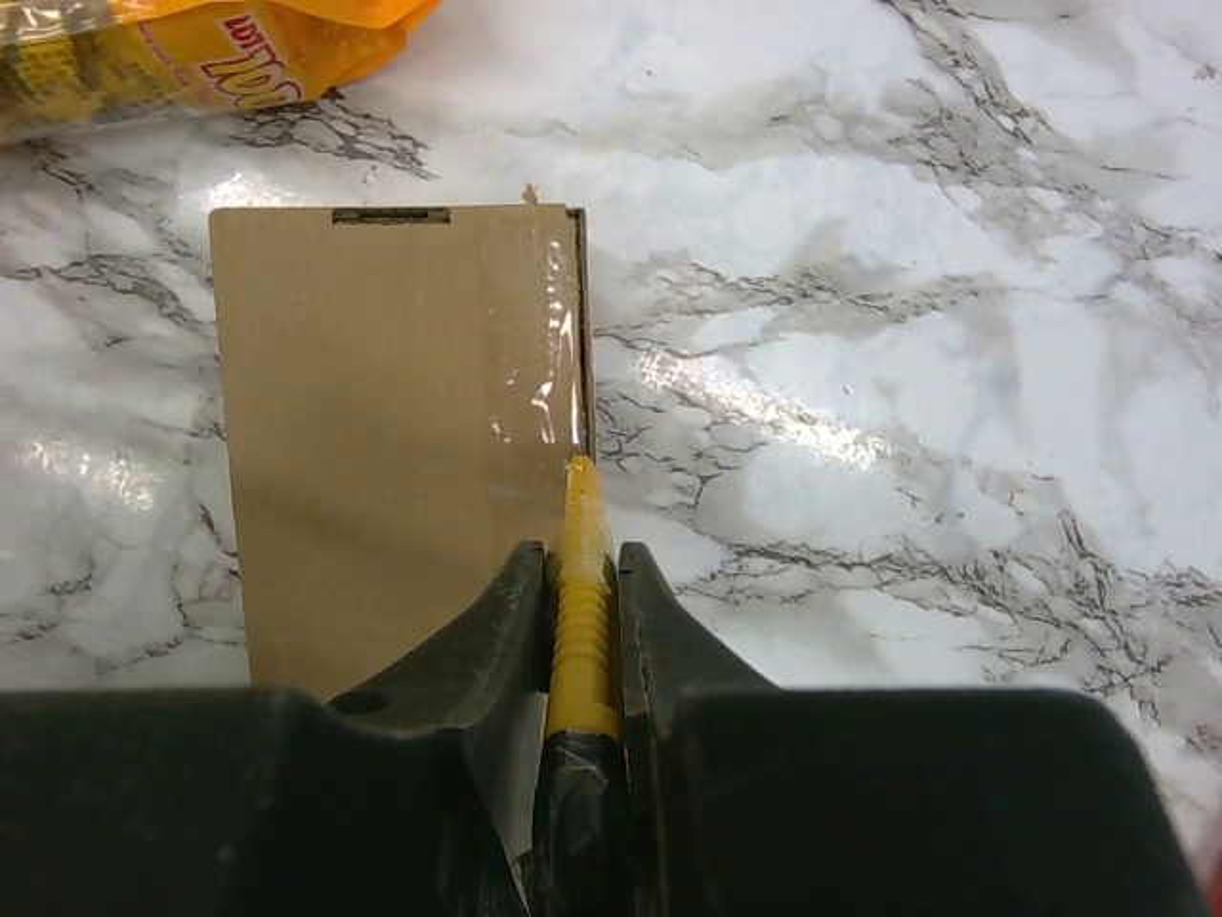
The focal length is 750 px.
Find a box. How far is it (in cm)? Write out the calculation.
Position in the image: (405, 344)
Opposite edges: (230, 455), (590, 437)
Span in the image = sqrt((590 - 230)^2 + (455 - 437)^2) = 360 px
True span ≈ 9.5 cm
Depth = focal length * true span / span in the image = 750 * 9.5 / 360 = 19.8 cm
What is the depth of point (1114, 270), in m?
0.267
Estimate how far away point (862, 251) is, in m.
0.258
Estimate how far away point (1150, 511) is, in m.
0.281
